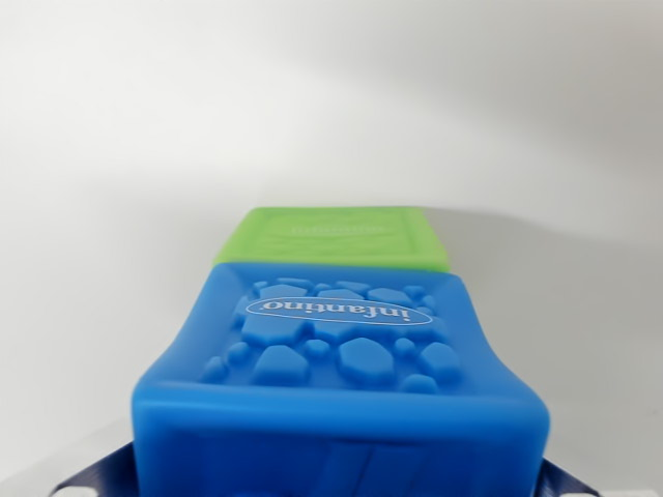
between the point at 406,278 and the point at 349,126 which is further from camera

The point at 349,126.

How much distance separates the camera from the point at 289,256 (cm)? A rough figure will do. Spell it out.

Twelve centimetres.

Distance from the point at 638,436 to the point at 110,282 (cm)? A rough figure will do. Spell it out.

Nineteen centimetres.

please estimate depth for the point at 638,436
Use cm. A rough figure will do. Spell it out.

Nineteen centimetres.

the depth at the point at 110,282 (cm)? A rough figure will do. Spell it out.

Seventeen centimetres.

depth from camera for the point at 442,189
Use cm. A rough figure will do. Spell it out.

Sixteen centimetres.

